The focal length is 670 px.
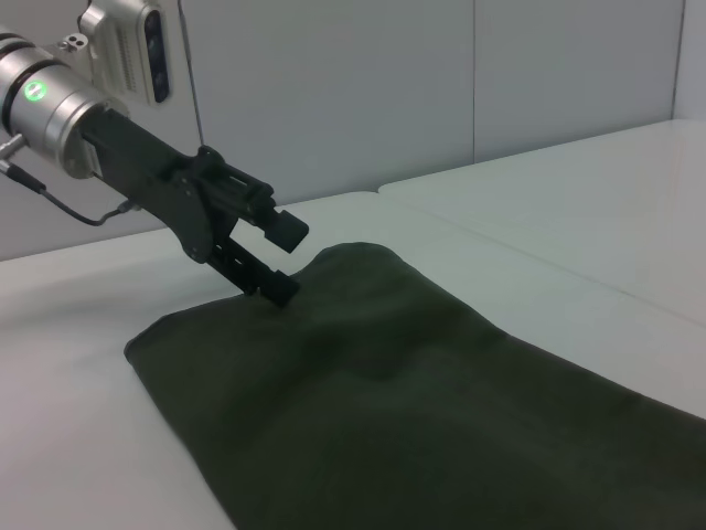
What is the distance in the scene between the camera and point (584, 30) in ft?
3.22

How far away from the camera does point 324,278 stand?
57.5 centimetres

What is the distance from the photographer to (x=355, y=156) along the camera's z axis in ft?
2.88

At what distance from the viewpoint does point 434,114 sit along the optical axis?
912 millimetres

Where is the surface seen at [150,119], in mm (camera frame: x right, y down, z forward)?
(-230, -162, 743)

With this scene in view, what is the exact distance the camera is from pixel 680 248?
0.60 meters

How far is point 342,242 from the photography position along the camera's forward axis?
69.0 cm

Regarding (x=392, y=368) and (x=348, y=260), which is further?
(x=348, y=260)

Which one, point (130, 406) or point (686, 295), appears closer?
point (130, 406)

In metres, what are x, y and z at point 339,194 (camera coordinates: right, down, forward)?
(-0.026, -0.094, 0.869)

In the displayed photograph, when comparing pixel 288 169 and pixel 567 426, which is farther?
pixel 288 169

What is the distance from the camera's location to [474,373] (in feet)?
1.40

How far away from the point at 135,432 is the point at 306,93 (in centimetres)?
52.5

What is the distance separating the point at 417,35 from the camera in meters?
0.86

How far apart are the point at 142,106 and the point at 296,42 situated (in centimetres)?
19.3

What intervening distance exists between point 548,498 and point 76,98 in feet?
1.32

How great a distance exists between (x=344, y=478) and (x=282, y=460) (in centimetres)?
3.6

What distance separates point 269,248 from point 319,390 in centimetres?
30.6

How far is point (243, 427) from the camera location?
1.249 feet

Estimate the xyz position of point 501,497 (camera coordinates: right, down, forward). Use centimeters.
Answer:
(6.8, 11.0, 32.1)

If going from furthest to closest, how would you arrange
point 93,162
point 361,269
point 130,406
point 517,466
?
point 361,269 → point 93,162 → point 130,406 → point 517,466

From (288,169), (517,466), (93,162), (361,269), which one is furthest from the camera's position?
(288,169)

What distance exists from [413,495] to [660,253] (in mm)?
379
